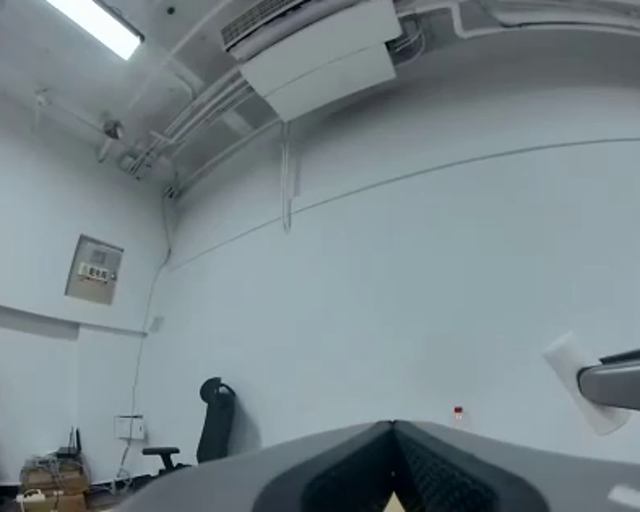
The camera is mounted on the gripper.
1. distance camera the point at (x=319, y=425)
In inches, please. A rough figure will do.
42in.
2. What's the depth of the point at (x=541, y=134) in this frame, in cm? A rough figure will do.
97cm.
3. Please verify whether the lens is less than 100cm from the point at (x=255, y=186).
Nope.
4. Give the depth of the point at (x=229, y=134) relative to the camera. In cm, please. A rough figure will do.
251cm.
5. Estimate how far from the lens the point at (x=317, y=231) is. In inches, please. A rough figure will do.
61in.
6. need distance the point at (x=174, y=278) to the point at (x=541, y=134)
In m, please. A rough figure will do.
3.22m.
